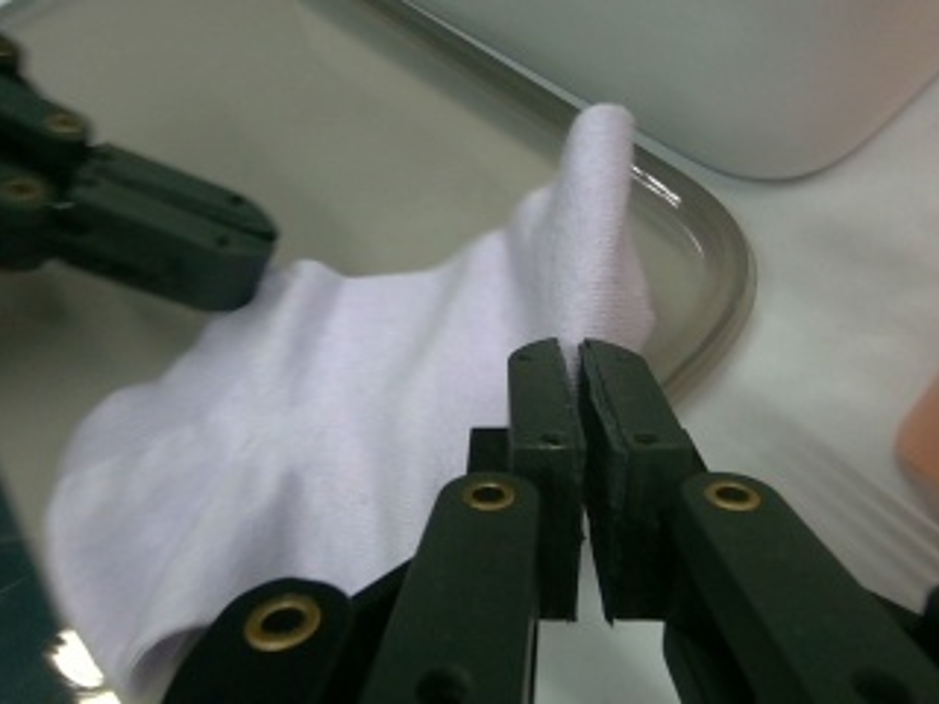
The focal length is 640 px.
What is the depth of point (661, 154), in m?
0.175
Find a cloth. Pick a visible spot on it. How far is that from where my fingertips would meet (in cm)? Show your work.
Where the fingertips would meet: at (565, 388), depth ≈ 11.2 cm
Cloth: at (259, 467), depth ≈ 12.7 cm
Forward = object depth − fingertip depth = 12.7 − 11.2 = 1.5 cm
Right of the fingertips ≈ -6.0 cm
Down from the fingertips ≈ 1.7 cm
Distance = √(forward² + right² + down²) = √(1.5² + (-6.0)² + 1.7²) = 6.4 cm
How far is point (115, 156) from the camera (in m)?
0.143
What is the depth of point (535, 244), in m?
0.136
